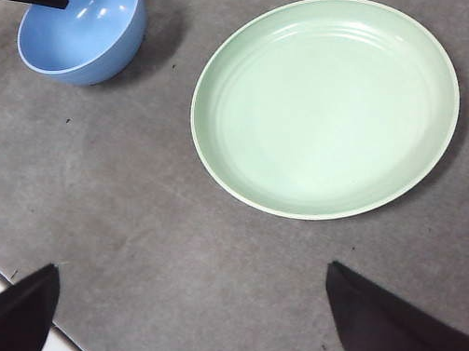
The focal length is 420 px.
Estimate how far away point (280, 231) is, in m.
0.322
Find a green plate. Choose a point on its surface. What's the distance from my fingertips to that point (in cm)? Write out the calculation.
Where the fingertips would meet: at (196, 276), depth: about 12.3 cm
Green plate: at (325, 106), depth: about 34.7 cm
Forward = object depth - fingertip depth = 34.7 - 12.3 = 22.4 cm
Right of the fingertips: about 10.8 cm
Down from the fingertips: about -8.7 cm
Distance = sqrt(forward^2 + right^2 + down^2) = sqrt(22.4^2 + 10.8^2 + (-8.7)^2) = 26.3 cm
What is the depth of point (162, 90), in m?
0.410
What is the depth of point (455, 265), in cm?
27.9
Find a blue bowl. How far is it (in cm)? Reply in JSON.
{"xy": [80, 44], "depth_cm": 45.5}
